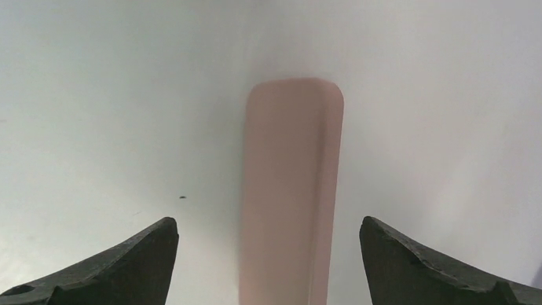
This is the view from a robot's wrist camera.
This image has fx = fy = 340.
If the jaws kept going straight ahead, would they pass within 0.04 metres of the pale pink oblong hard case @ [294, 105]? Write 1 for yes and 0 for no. 1
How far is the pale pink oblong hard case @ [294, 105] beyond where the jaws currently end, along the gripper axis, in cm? 6.7 centimetres.
